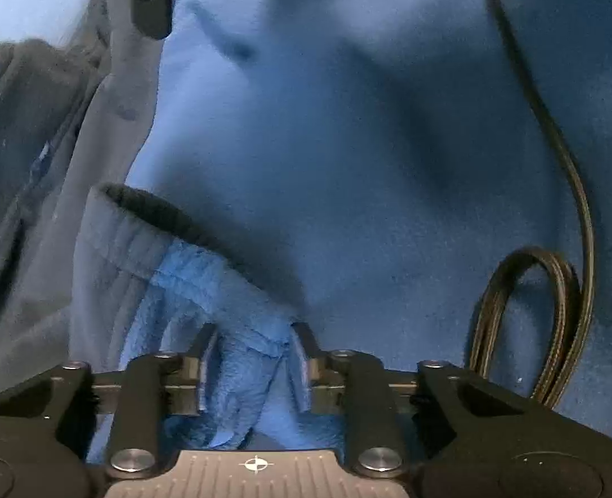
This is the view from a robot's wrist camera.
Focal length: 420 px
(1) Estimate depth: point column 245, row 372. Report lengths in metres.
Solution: Approx. 0.134 metres
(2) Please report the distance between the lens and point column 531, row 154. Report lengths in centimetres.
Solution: Approx. 12.5 centimetres
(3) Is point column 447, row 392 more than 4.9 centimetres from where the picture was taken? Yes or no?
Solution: Yes
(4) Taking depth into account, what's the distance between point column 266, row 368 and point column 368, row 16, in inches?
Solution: Approx. 6.7 inches
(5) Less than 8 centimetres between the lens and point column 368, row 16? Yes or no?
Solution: No
